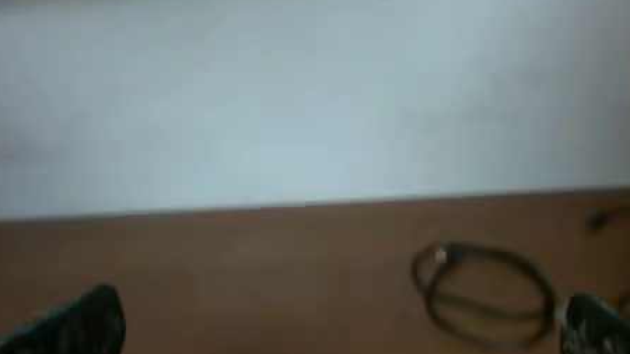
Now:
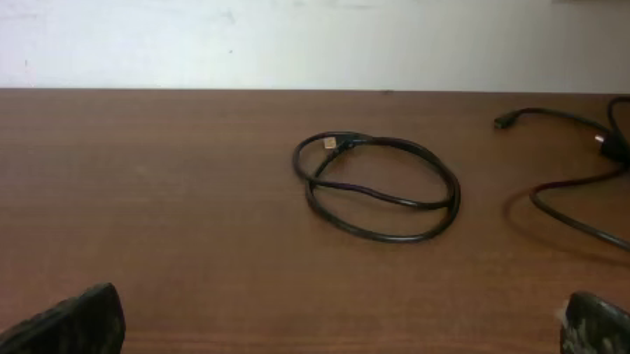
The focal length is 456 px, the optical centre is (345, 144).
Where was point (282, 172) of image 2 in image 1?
[403, 281]
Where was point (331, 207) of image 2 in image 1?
[444, 315]
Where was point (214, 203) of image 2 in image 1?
[356, 312]
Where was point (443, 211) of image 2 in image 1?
[539, 321]
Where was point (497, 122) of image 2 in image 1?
[589, 223]
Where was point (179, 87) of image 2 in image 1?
[312, 200]
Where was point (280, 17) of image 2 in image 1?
[390, 142]
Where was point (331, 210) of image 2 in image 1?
[445, 317]
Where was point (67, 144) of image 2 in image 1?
[241, 259]
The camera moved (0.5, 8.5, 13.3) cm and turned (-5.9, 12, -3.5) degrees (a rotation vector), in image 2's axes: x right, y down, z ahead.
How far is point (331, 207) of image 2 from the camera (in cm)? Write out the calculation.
Match in image 1: (444, 315)
Lens distortion: small
Without the rotation = (444, 315) rotated by (5.9, -12, 3.5) degrees = (337, 263)
Shift in y = 263 - 207 = 56 px
Pixels from centre = 263 - 144 = 119 px
Depth = (focal length · move down - pixels from centre · move ahead) / shift = (456 · 8.5 - 119 · 13.3) / 56 = (3876 - 1582.7) / 56 = 2293.3 / 56 = 41.0 cm
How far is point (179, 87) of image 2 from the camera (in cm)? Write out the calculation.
Match in image 1: (312, 200)
Lens distortion: small
Without the rotation = (312, 200) rotated by (5.9, -12, 3.5) degrees = (212, 149)
Shift in y = 149 - 87 = 62 px
Pixels from centre = 149 - 144 = 5 px
Depth = (focal length · move down - pixels from centre · move ahead) / shift = (456 · 8.5 - 5 · 13.3) / 62 = (3876 - 66.5) / 62 = 3809.5 / 62 = 61.4 cm
